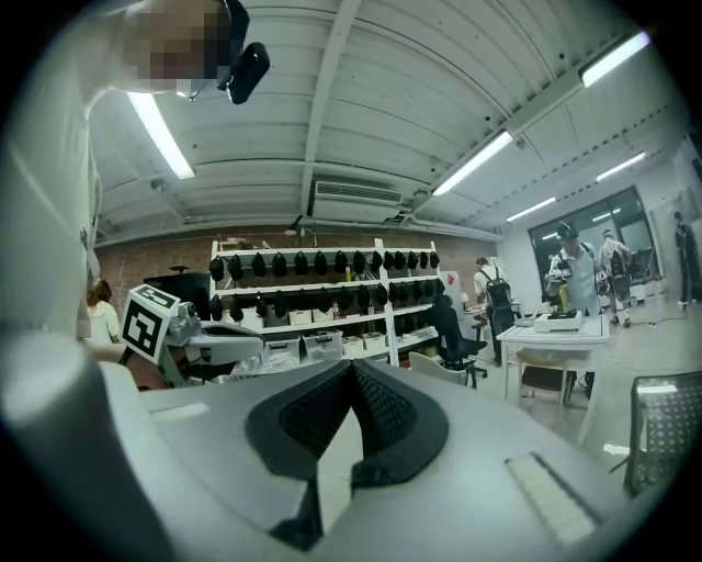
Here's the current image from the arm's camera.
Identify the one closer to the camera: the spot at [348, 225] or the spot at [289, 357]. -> the spot at [289, 357]
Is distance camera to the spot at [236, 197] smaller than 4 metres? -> yep
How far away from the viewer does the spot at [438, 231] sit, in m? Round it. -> 3.1 metres
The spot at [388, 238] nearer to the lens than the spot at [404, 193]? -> nope
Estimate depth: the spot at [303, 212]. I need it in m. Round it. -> 2.4 metres
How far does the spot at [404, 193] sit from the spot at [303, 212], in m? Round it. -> 1.7 metres
